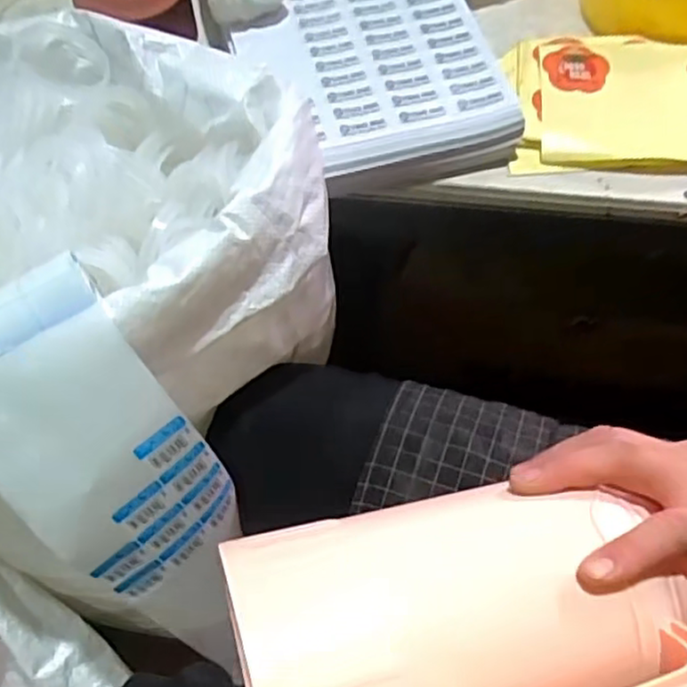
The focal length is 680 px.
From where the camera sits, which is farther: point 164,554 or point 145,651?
point 145,651

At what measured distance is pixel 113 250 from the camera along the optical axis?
0.471m

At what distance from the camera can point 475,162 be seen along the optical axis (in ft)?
1.919

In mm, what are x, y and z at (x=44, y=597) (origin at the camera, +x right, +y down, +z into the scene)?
(-277, 237, 594)

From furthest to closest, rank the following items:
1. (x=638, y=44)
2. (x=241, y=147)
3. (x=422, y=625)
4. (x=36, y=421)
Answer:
(x=638, y=44) → (x=241, y=147) → (x=36, y=421) → (x=422, y=625)

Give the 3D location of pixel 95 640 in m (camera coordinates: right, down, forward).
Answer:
(-0.236, 0.283, 0.601)

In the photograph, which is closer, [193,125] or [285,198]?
[285,198]

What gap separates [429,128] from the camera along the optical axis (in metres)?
0.567

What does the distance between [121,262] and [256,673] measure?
30.7 cm

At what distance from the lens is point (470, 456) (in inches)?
18.14

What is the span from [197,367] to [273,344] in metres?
0.064

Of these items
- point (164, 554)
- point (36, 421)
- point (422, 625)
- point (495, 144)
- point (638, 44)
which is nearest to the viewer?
point (422, 625)

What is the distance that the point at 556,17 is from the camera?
68.7 cm

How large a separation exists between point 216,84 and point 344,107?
0.386 ft

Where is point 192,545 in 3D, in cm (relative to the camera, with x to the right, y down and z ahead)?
(-10.4, 14.0, 44.7)

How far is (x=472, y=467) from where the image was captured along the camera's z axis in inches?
18.06

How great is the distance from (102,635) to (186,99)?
0.473 metres

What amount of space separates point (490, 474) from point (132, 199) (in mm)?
311

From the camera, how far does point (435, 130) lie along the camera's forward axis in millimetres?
566

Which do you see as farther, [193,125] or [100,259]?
[193,125]

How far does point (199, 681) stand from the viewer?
1.264ft

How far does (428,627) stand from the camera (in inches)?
10.71

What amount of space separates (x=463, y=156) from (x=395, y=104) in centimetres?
6.8
